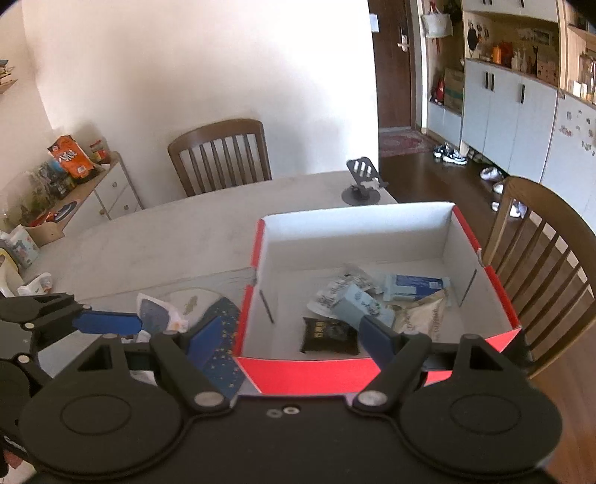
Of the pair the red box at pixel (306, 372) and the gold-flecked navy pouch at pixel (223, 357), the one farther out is the gold-flecked navy pouch.
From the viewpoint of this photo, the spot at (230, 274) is 18.2 inches away.
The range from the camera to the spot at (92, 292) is 19.0 inches.
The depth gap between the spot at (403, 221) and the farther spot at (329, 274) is 2.3 inches.
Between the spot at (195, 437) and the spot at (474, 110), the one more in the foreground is the spot at (195, 437).
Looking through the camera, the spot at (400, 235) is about 15.1 inches away.
